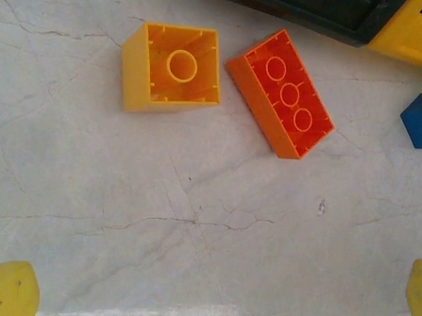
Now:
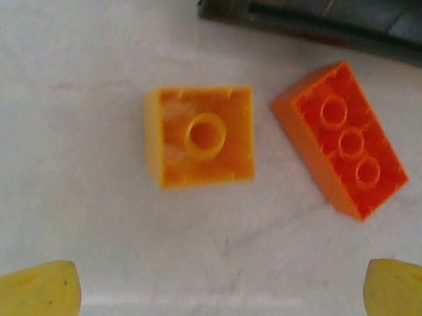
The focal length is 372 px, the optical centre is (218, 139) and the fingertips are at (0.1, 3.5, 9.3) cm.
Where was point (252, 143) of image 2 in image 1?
[218, 77]
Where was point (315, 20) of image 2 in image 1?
out of view
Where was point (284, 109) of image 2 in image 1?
[237, 68]
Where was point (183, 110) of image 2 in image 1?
[165, 43]
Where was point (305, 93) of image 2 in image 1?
[254, 51]
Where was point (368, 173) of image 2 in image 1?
[303, 120]
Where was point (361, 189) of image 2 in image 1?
[297, 132]
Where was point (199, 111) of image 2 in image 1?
[177, 47]
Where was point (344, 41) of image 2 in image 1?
[283, 11]
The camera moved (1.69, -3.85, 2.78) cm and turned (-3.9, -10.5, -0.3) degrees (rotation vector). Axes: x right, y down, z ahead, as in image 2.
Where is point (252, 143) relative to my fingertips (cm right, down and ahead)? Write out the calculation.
Same point in image 1: (218, 77)
Lens distortion: small
With the camera's turn undone = (218, 77) rotated by (3.9, 10.5, 0.3) degrees = (288, 49)
Disparity in y = 49 − 143 = -94 px
Pixels from centre = 49 − 139 = -90 px
Depth = (focal length × move down − pixels from centre × move ahead) / disparity = (372 × (-3.85) − (-90) × 2.78) / (-94) = (-1432.2 − (-250.2)) / (-94) = -1182 / (-94) = 12.6 cm
Right of the camera = (x − centre x) × depth / focal length = (252 − 218) × 12.6 / 372 = 1.2 cm
Down from the camera = (y − centre y) × depth / focal length = (143 − 139) × 12.6 / 372 = 0.1 cm
From the fingertips = (right, down, depth) − fingertips = (1.2, 0.1, 12.6) − (0.1, 3.5, 9.3) = (1.1, -3.4, 3.3) cm
Between the fingers? no
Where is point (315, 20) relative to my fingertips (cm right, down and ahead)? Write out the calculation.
Same point in image 1: out of view, so can't triangulate
Depth ≈ 13.7 cm
Right of the camera = (x − centre x) × depth / focal length = (315 − 218) × 13.7 / 372 = 3.6 cm
Down from the camera = (y − centre y) × depth / focal length = (20 − 139) × 13.7 / 372 = -4.4 cm
From the fingertips = (right, down, depth) − fingertips = (3.6, -4.4, 13.7) − (0.1, 3.5, 9.3) = (3.5, -7.9, 4.4) cm
Between the fingers? no
